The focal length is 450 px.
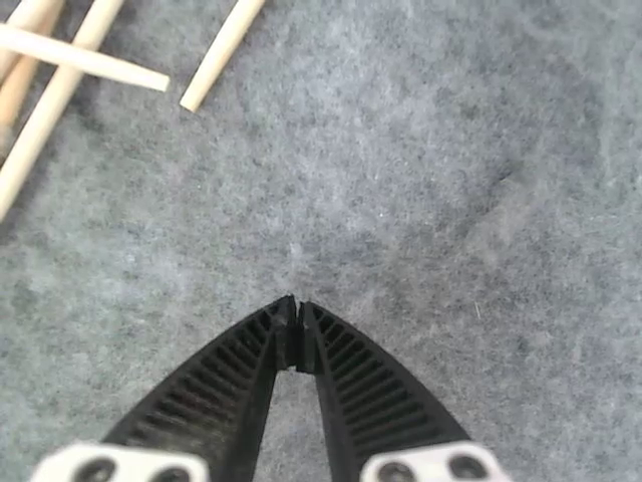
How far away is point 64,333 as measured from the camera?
0.13 m

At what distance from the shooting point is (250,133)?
0.438 feet

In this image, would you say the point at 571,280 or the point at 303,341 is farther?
the point at 571,280

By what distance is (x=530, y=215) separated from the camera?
149mm

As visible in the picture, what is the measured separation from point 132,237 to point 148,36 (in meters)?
0.06

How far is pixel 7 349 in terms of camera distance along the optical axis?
12.7cm

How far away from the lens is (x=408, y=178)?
142mm

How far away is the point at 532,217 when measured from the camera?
0.490ft

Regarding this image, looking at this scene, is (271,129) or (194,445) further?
(271,129)

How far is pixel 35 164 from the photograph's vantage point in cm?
12.4

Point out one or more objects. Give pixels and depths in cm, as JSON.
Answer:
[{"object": "grey mat", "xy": [451, 152], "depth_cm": 14.4}]

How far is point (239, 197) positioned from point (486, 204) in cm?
7.8

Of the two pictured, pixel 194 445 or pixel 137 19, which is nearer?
pixel 194 445

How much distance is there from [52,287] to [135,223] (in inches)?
1.14

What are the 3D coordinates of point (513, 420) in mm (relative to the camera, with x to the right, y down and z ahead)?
(62, 61, 154)

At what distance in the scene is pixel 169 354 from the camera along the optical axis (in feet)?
0.44

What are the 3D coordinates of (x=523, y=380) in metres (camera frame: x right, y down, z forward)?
(0.065, 0.047, 0.154)

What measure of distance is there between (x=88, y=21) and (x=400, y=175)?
0.10 meters
